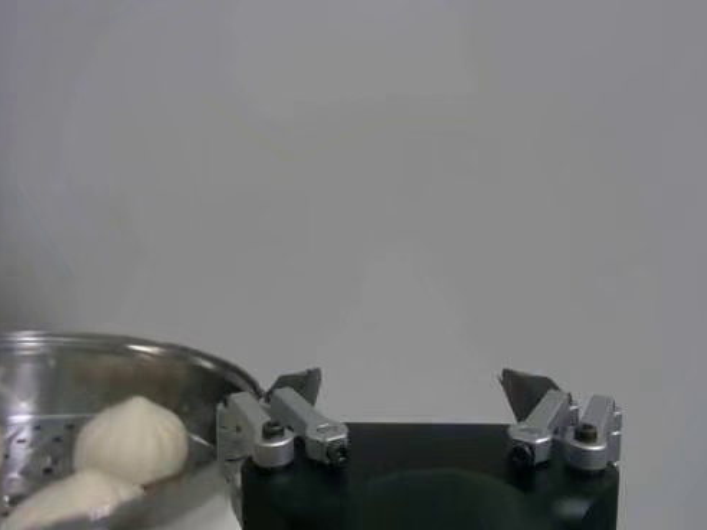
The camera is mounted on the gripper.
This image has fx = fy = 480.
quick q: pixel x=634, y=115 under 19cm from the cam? No.
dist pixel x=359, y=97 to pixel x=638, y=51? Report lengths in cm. 30.6
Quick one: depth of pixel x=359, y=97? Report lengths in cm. 58.9
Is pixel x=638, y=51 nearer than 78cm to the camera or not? Yes.
